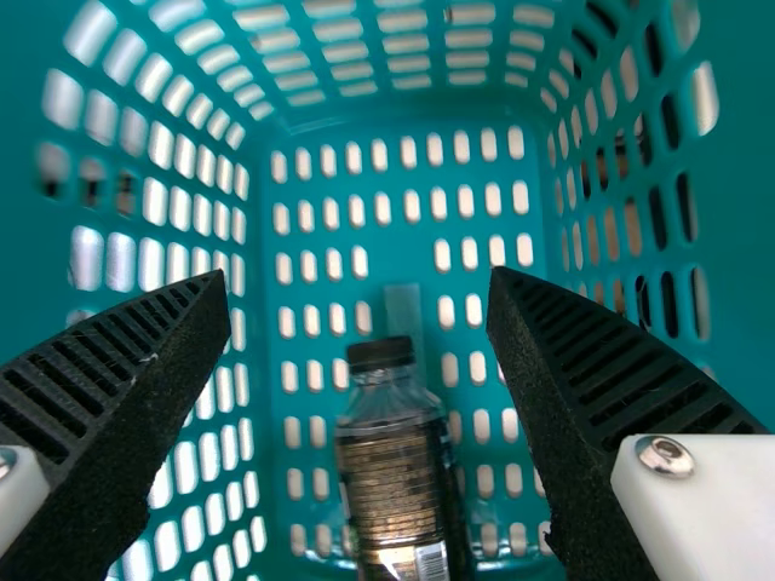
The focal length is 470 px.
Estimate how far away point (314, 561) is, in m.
0.317
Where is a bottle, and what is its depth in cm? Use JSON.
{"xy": [394, 485], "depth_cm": 24.2}
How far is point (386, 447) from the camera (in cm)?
24.5
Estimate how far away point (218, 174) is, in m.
0.288
